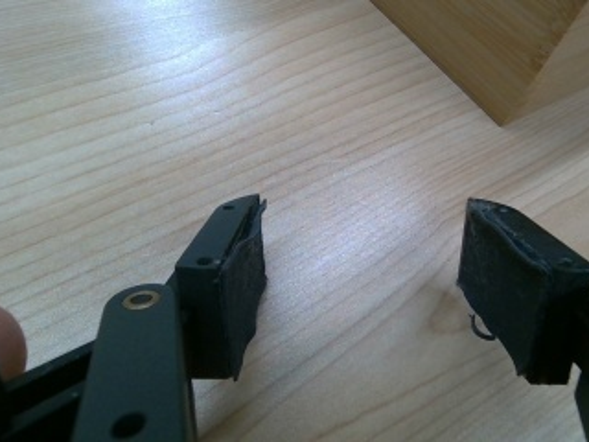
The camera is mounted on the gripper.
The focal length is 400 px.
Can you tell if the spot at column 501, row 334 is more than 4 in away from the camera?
no
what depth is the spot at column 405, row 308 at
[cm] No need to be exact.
approximately 11 cm
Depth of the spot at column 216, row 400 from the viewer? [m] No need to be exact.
approximately 0.09 m
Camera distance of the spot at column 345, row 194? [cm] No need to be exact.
approximately 12 cm
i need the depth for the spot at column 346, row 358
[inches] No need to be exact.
approximately 4 in
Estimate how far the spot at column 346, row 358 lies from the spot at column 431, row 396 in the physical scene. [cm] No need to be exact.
approximately 2 cm
